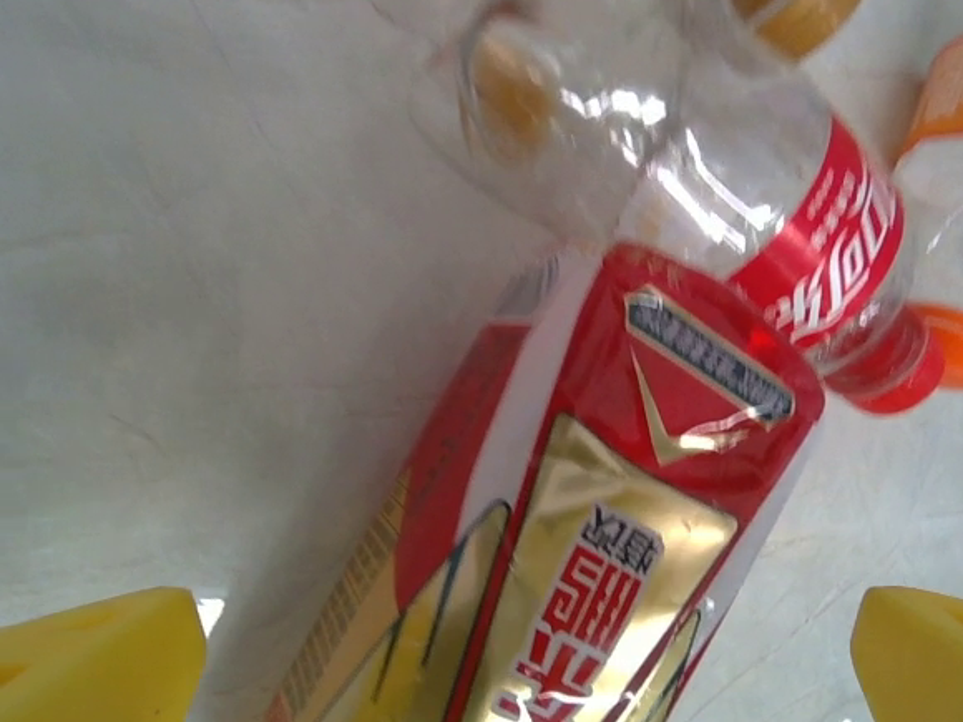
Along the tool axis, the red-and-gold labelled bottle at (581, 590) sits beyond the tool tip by 13 millimetres.
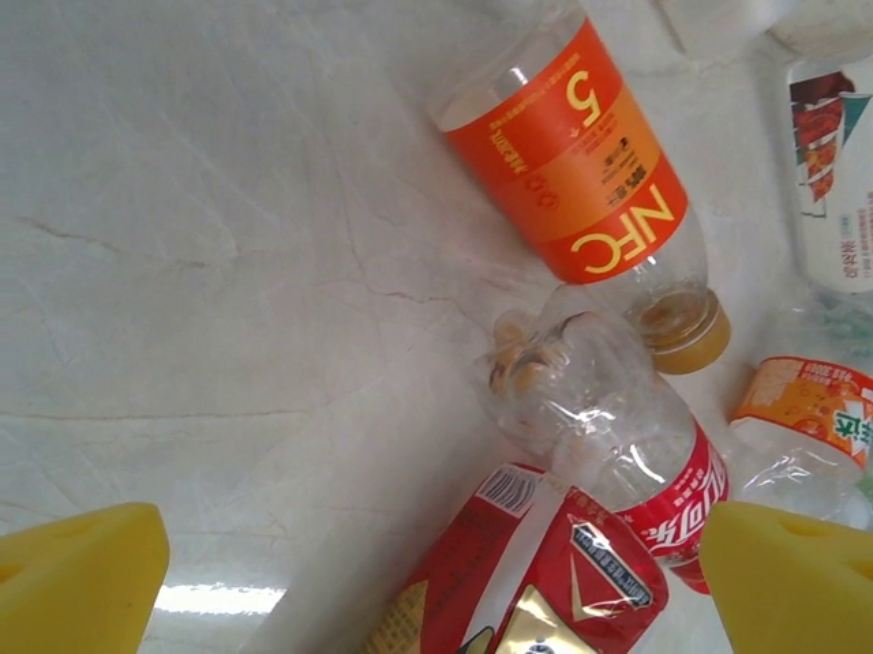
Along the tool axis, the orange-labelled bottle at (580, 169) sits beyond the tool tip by 105 millimetres.
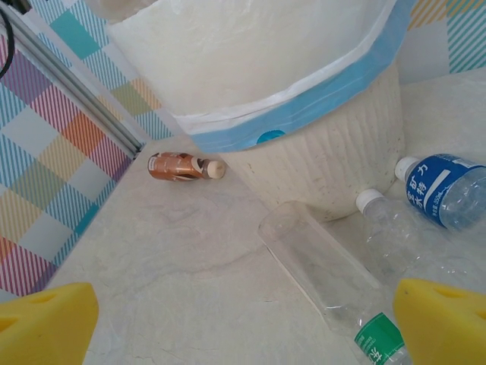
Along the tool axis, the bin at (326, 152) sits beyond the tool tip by 207 millimetres.
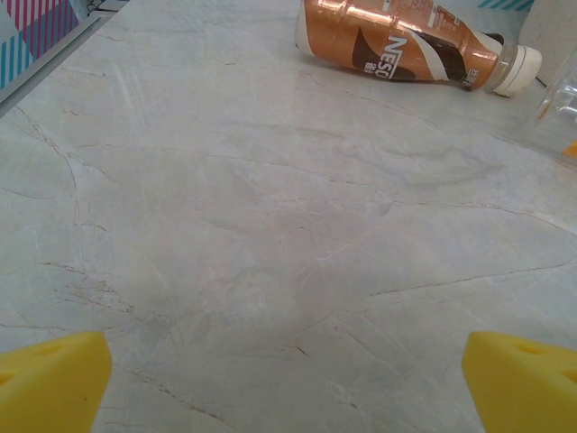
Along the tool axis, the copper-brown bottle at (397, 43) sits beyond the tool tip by 182 millimetres.
